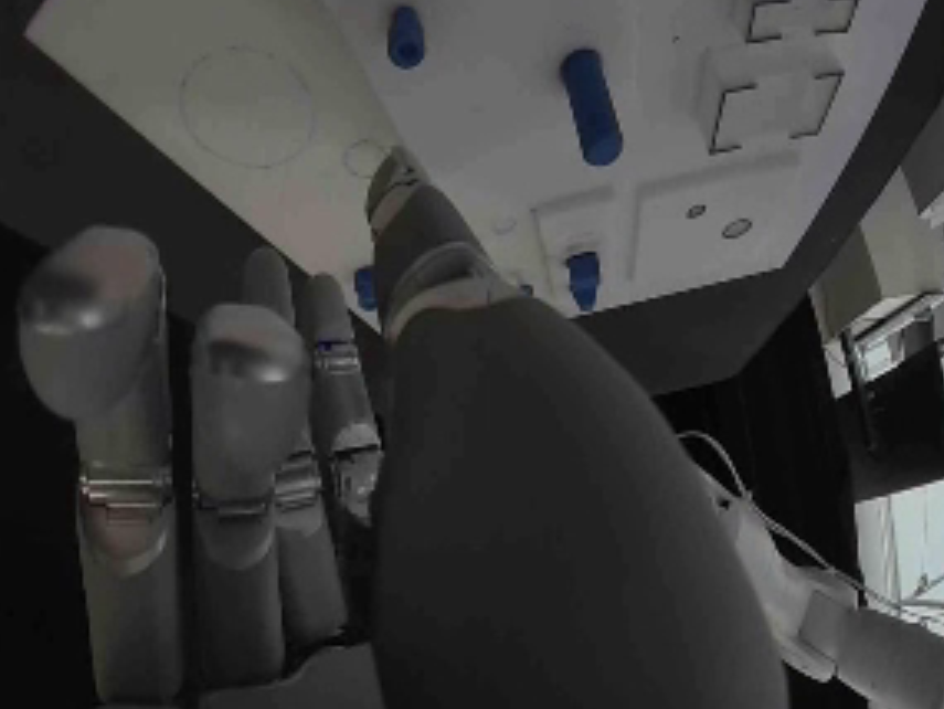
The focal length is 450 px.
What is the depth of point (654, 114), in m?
0.195
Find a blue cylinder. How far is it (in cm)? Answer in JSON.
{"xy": [601, 137], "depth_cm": 14.4}
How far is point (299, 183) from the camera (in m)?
0.223
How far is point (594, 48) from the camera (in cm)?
15.0
